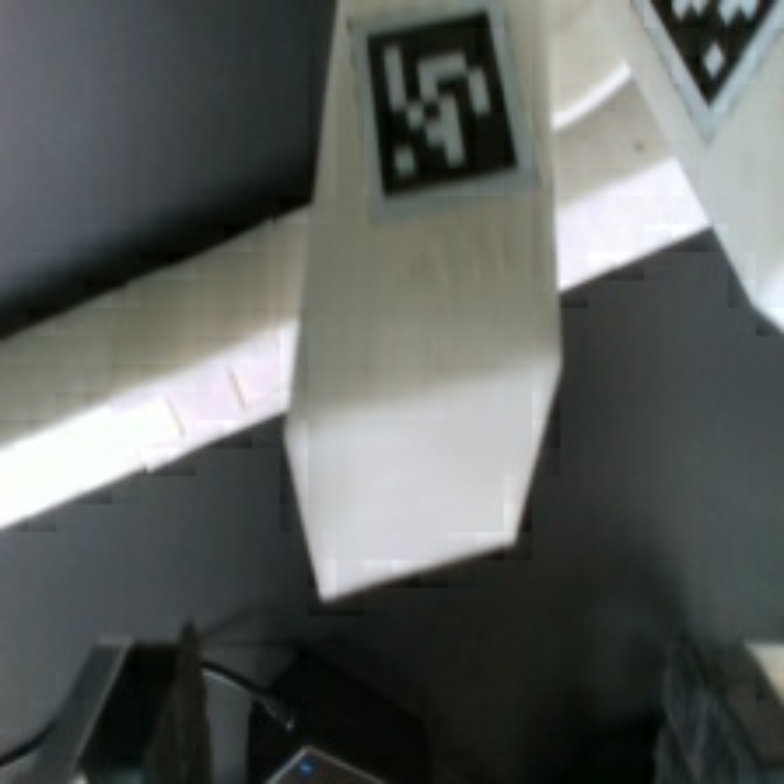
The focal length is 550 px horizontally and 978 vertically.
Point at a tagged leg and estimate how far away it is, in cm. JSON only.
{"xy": [428, 316], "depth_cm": 7.3}
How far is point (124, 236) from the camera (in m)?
0.18
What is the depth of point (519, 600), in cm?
32.8
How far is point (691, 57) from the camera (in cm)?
10.7
